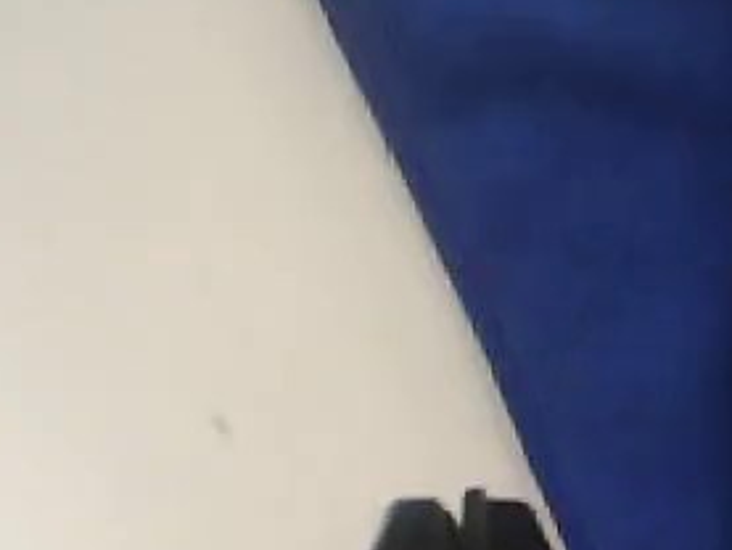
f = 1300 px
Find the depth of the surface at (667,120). That's 24.8 cm.
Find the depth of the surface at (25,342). That's 26.4 cm.
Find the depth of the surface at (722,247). That's 24.9 cm.
